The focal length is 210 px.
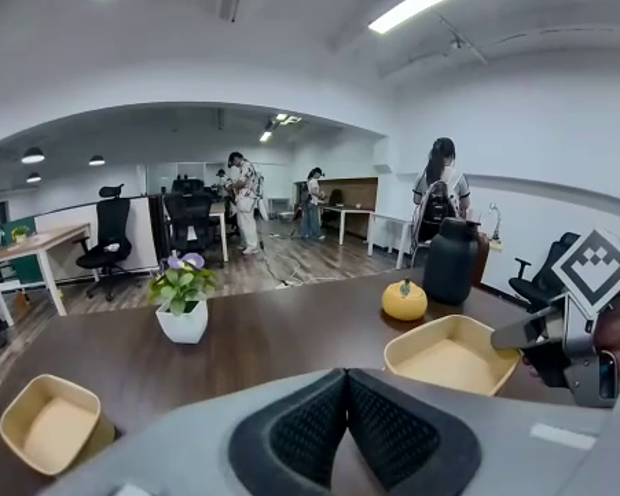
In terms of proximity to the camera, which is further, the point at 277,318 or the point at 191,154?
the point at 191,154

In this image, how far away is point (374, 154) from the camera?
3593 millimetres

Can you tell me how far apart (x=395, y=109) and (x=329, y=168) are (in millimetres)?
2541

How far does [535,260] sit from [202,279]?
9.546ft

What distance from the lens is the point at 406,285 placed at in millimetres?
394

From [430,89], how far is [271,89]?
2.289 metres

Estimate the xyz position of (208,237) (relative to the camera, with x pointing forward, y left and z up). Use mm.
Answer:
(2411, 1210, 144)

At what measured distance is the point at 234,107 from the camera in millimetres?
2521

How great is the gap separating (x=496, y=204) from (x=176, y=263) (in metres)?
2.988

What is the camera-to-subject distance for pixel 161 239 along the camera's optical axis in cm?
252.0

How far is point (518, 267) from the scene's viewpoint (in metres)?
1.691

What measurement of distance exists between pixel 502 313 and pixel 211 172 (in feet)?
19.740

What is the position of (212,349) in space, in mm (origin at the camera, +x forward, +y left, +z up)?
(314, 168, -165)

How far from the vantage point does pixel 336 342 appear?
0.334 meters

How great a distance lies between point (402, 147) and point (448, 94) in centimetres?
112.6

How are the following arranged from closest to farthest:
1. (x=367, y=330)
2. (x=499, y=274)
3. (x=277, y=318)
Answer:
(x=367, y=330) → (x=277, y=318) → (x=499, y=274)

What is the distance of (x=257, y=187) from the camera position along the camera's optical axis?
10.657 feet

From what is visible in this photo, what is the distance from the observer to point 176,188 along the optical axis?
203.1cm

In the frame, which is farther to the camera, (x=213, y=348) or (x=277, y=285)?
(x=277, y=285)

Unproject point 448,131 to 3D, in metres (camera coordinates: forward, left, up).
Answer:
(2.307, -1.838, 1.683)

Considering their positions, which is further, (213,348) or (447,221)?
(447,221)

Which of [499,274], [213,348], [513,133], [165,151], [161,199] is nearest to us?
[213,348]

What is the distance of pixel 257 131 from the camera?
5187 millimetres
